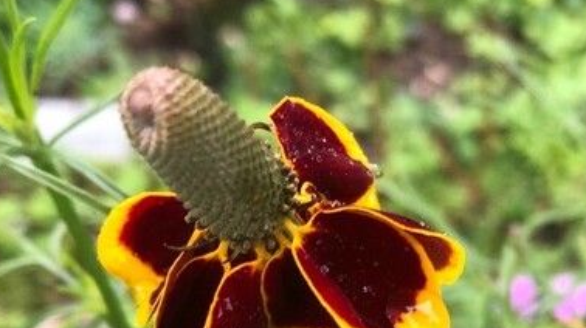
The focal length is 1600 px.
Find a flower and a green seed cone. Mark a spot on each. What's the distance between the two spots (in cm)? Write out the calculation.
Flower: pixel (265, 251), depth ≈ 17.6 cm
Green seed cone: pixel (206, 157), depth ≈ 16.1 cm
Difference in the image plane ≈ 1.0 cm
Depth difference = 17.6 - 16.1 = 1.5 cm
Straight-line distance = √(difference in the image plane² + depth difference²) = √(1.0² + 1.5²) = 1.8 cm
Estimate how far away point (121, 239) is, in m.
0.180
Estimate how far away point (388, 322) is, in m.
0.173
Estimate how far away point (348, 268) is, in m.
0.176
